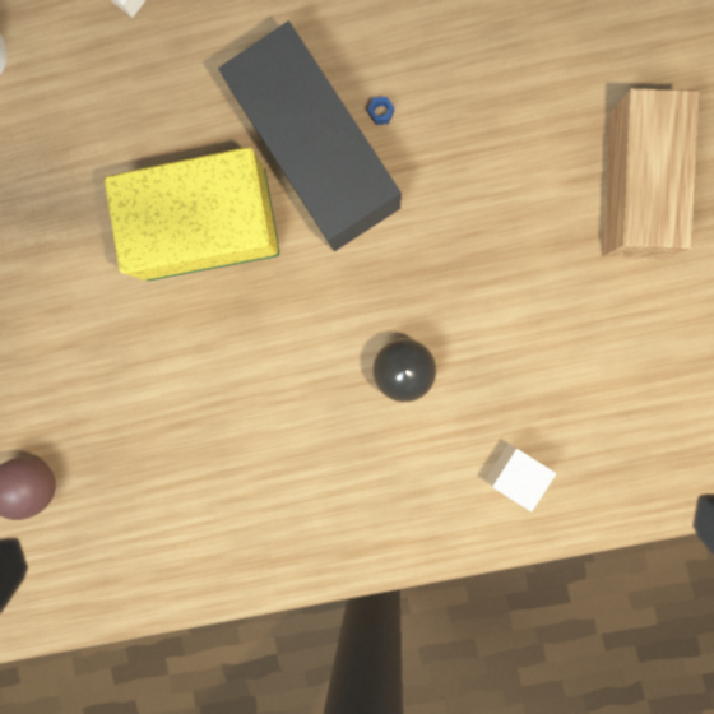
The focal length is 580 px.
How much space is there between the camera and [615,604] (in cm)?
123.8

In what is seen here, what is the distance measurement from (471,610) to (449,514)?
973 millimetres

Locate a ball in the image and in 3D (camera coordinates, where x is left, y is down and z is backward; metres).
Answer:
(404, 370), at (-0.030, 0.008, -0.368)

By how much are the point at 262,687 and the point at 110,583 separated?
3.382 ft

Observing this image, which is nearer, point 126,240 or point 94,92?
point 126,240

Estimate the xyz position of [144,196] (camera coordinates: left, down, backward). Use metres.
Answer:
(0.139, -0.105, -0.383)

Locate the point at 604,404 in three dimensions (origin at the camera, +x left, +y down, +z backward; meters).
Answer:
(-0.170, 0.033, -0.401)

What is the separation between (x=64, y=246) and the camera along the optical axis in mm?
428

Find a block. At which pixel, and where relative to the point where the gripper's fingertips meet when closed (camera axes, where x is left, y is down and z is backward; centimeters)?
(311,135), offset (3.0, -17.1, -28.6)

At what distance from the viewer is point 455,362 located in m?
0.408

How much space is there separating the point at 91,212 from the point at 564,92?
0.349 m

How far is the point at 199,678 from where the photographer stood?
1292mm

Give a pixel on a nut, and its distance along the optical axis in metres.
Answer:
(381, 103), 0.411 metres

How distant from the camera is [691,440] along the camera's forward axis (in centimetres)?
39.7

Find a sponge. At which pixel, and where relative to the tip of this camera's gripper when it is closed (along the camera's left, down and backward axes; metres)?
(191, 216), offset (0.109, -0.120, -0.288)

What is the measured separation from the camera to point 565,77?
1.336 feet

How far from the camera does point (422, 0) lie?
41.5cm

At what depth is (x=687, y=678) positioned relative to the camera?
122.6 centimetres

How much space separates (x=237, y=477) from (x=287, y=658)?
1.041 m

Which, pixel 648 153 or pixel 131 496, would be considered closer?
pixel 648 153

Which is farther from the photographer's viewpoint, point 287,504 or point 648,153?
point 287,504
